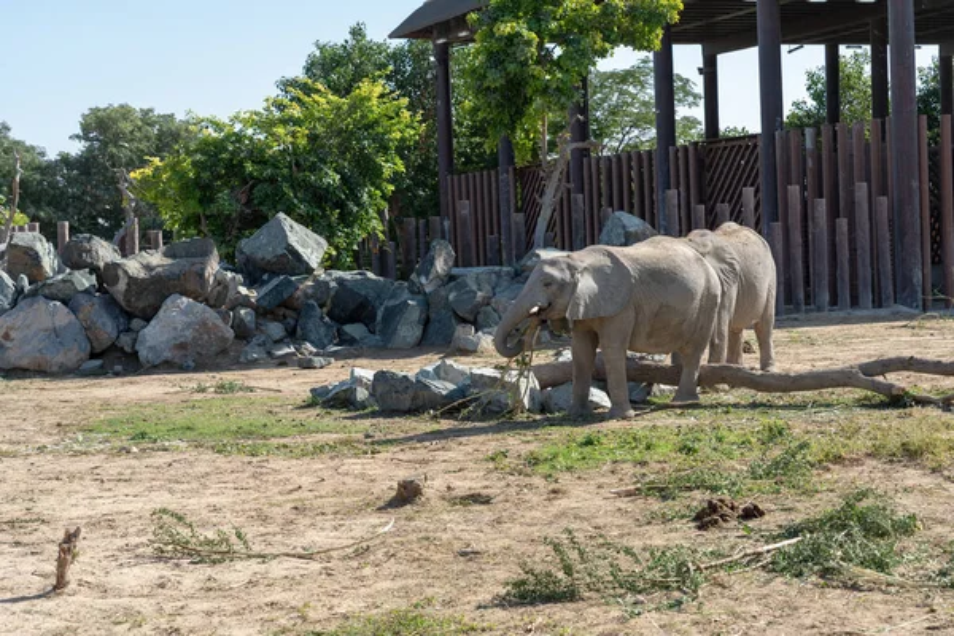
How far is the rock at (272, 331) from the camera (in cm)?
1960.9
